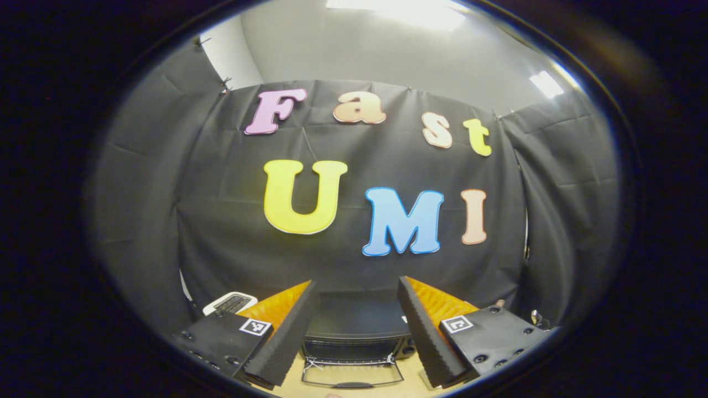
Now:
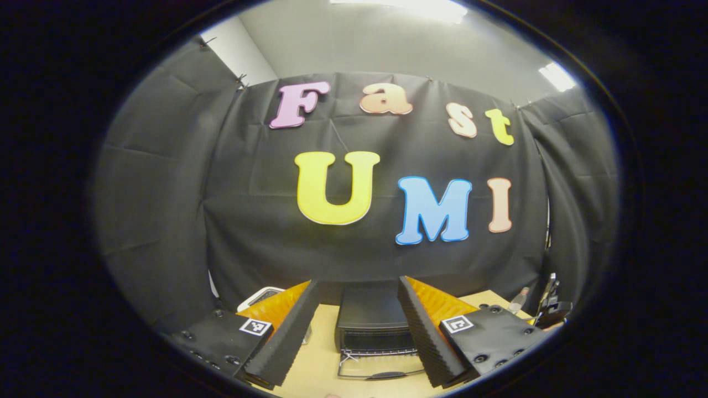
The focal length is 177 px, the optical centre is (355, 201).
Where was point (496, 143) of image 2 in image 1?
[473, 154]
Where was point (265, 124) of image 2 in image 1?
[240, 129]
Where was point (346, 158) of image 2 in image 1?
[314, 167]
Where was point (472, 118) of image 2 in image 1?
[449, 128]
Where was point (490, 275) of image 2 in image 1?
[464, 286]
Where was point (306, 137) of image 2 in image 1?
[277, 145]
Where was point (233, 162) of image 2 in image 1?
[207, 166]
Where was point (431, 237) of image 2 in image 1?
[400, 249]
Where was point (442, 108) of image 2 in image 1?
[418, 117]
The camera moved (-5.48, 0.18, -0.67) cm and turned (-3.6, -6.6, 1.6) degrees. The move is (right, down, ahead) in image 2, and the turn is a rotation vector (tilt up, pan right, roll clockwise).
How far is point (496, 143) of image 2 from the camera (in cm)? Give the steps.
In image 1: (473, 154)
Lens distortion: too large to triangulate
Depth by eye: about 70.8 cm
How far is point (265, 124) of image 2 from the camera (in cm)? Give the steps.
In image 1: (240, 129)
Lens distortion: too large to triangulate
Depth by eye: about 74.3 cm
